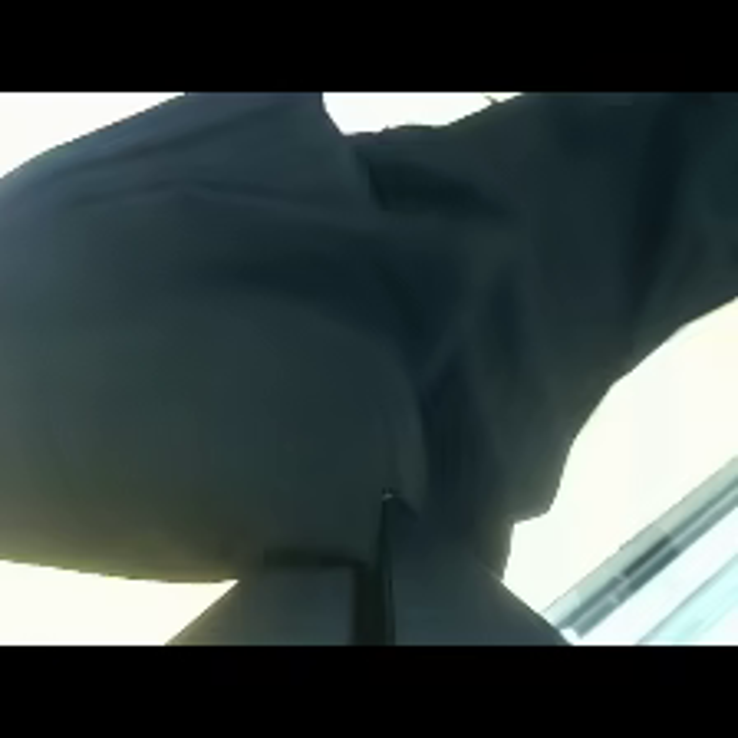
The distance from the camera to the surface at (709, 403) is 53 centimeters.
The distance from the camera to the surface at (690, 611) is 50 centimeters.
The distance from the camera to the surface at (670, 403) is 52 centimeters.
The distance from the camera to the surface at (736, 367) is 54 centimeters.
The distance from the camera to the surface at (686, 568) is 50 centimeters.
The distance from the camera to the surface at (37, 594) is 38 centimeters.
